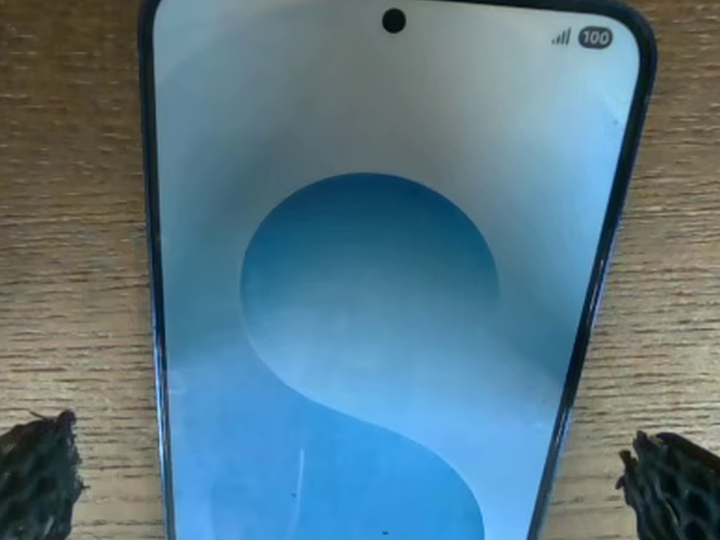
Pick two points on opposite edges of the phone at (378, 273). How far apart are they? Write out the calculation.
True span ≈ 7.6 cm
Endpoints: (153, 273), (604, 273)
Span in the image = 604 - 153 = 451 px
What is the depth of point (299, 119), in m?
0.093
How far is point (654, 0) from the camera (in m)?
0.093
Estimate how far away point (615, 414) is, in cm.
11.9
